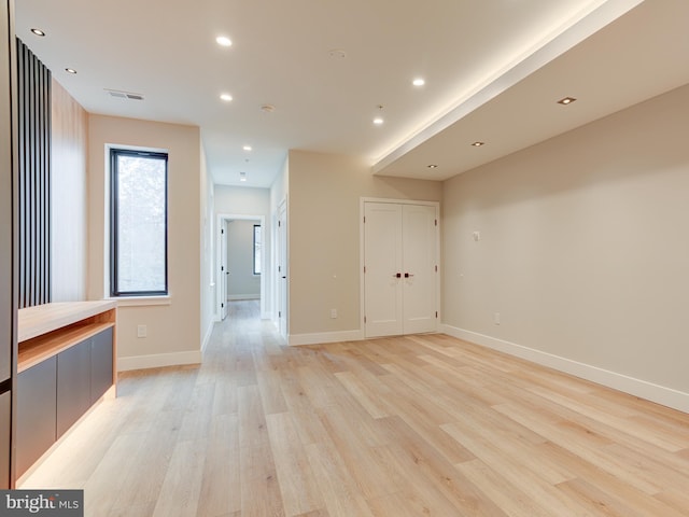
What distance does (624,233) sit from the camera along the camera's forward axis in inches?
119

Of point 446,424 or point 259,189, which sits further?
point 259,189

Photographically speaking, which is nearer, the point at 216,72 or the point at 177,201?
the point at 216,72

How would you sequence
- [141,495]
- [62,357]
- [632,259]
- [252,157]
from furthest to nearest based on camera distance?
[252,157] > [632,259] > [62,357] > [141,495]

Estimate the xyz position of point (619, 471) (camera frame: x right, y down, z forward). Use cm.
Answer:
(161, 124, 186)

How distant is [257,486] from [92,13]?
3201 mm

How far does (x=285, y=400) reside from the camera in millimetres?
2871

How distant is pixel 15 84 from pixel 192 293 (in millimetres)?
3074

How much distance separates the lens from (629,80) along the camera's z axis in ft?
8.02

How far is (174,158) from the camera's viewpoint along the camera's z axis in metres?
3.92

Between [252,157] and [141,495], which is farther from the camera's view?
[252,157]

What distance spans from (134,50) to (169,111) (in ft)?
3.51

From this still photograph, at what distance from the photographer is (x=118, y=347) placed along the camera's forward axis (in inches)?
145

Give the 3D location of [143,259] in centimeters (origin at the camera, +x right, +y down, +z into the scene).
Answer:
(-247, 1, 392)

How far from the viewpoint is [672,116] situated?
2664mm

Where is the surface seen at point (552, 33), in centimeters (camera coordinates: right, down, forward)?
(154, -166, 235)

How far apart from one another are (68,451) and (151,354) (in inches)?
69.8

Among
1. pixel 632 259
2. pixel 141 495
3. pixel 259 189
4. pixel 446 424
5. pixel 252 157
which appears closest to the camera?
pixel 141 495

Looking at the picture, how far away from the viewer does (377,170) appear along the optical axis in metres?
5.06

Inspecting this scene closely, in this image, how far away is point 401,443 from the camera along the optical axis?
2.17 metres

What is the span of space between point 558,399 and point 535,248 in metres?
1.81

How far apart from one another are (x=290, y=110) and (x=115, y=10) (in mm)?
1682

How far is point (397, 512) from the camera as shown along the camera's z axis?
5.14 feet
